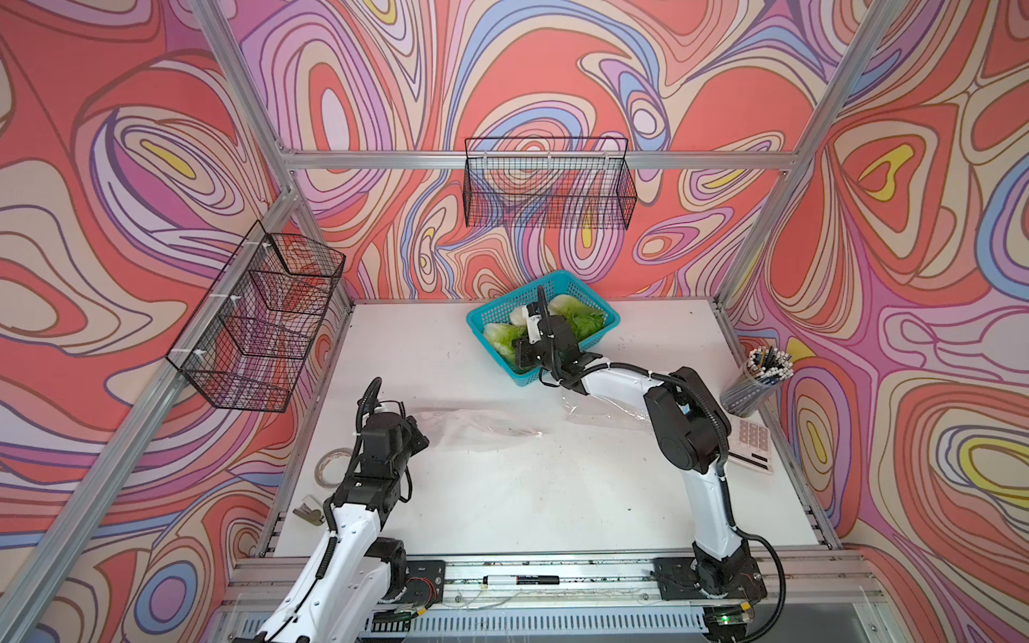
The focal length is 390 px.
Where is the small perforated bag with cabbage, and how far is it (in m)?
(474, 429), 0.756 m
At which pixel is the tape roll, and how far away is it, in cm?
(328, 454), 88.7 cm
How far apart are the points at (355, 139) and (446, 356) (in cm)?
56.8
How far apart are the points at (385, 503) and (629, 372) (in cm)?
43.6
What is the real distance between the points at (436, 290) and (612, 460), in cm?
72.1
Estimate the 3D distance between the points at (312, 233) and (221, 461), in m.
0.594
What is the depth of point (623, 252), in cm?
113.9
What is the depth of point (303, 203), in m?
0.974
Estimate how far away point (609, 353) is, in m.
1.092
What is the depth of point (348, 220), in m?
1.040
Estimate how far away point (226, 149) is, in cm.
75.9
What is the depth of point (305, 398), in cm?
103.9
